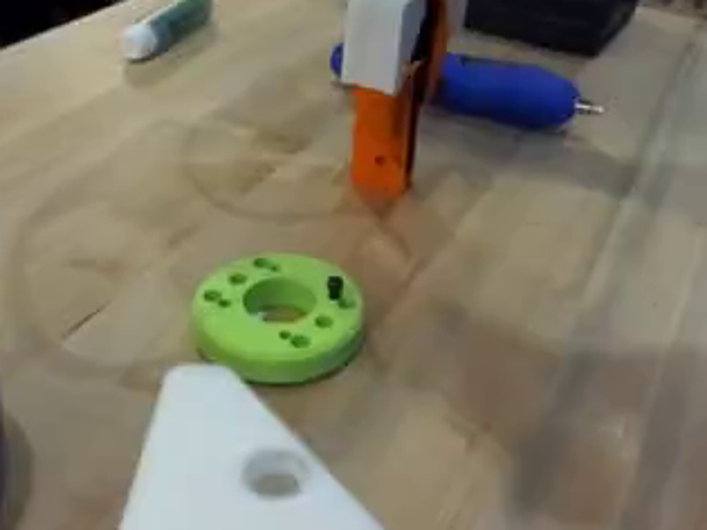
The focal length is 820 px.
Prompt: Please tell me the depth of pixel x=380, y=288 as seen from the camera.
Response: 470 mm

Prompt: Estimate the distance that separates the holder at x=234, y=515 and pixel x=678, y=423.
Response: 322 mm

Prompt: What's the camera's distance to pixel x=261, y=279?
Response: 436 mm

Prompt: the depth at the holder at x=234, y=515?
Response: 125 mm

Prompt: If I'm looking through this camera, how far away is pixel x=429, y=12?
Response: 480 mm

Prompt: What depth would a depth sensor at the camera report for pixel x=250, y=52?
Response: 754 mm

